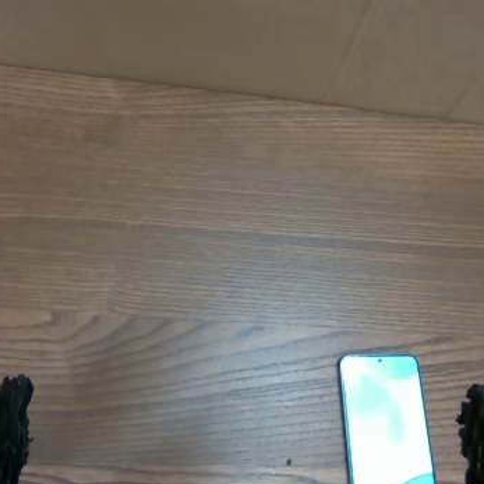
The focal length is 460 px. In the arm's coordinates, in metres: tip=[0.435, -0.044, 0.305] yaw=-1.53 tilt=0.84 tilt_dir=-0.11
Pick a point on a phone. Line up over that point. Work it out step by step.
Phone: at (384, 405)
Where the gripper would land: (190, 422)
Gap right in the picture ~ 0.170 m
Gap up in the picture ~ 0.016 m
Picture right, in the arm's axes = (cos(yaw), sin(yaw)) = (cos(-1.53), sin(-1.53)) = (0.041, -0.999)
Picture up, in the arm's axes = (-sin(yaw), cos(yaw)) = (0.999, 0.041)
Move = gap right * picture right + gap up * picture up = 0.170 * (0.041, -0.999) + 0.016 * (0.999, 0.041) = (0.023, -0.169) m
Target = tip + move = (0.435, -0.044) + (0.023, -0.169) = (0.458, -0.213) m
Distance to move = sqrt(0.023**2 + (-0.169)**2) = 0.171 m
Already lined up (within 0.02 m)? 0.171 >= 0.02, so no
